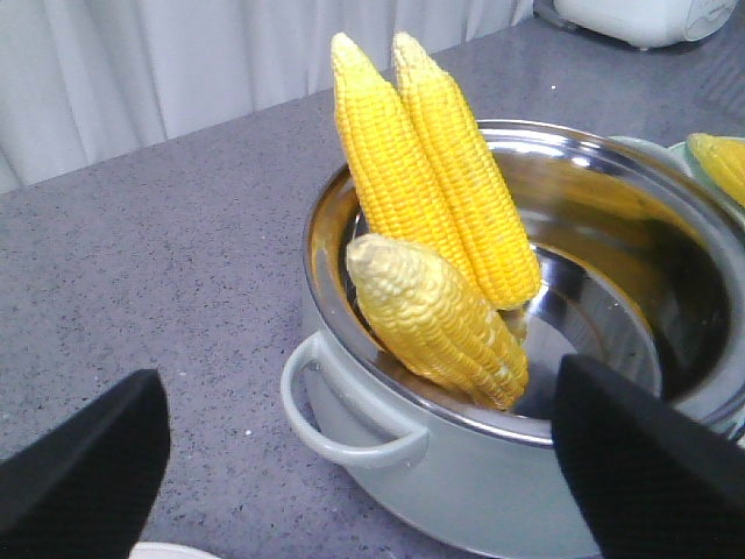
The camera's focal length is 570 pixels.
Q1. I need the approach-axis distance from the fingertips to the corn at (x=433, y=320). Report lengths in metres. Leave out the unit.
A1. 0.087

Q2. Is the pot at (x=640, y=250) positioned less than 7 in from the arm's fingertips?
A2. nope

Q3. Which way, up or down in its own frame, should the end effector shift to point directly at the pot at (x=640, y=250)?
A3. down

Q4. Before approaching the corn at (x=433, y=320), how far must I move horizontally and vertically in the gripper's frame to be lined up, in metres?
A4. right by 0.028, then down by 0.030

